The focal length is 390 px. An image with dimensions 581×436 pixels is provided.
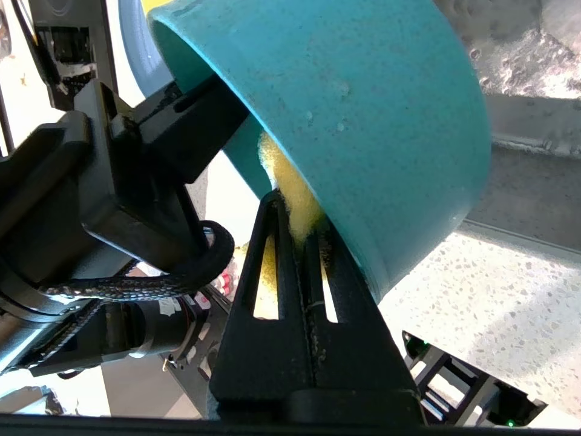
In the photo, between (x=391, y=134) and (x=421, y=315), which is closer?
(x=391, y=134)

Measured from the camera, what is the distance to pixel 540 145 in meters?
0.415

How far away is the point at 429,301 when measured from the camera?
31.0cm

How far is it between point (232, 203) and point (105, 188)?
1.063 ft

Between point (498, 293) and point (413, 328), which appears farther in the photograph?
point (413, 328)

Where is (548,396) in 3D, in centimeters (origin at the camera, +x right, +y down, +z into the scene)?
(16.9, 11.8, 27.0)

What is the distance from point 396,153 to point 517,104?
1.323 feet

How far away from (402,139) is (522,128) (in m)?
0.394

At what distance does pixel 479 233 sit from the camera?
0.896ft

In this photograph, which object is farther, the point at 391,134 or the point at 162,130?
the point at 162,130

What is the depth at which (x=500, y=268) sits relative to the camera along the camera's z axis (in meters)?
0.267

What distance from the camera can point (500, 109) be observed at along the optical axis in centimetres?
44.0

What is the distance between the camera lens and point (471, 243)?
275 millimetres

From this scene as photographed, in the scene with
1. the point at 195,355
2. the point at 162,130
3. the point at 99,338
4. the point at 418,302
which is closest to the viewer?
the point at 162,130

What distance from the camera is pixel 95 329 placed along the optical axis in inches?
18.18

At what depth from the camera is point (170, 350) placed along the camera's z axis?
58.2 centimetres

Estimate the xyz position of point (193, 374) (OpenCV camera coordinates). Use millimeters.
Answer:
(-148, 240, 590)

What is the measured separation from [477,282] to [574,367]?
0.071m

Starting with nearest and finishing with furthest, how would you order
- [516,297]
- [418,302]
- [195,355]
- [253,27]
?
[253,27] → [516,297] → [418,302] → [195,355]

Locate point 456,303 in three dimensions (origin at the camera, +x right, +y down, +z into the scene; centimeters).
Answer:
(12.0, 6.2, 29.5)

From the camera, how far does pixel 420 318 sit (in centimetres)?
32.0

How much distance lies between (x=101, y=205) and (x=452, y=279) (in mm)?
253

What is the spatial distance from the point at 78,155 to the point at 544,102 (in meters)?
0.446
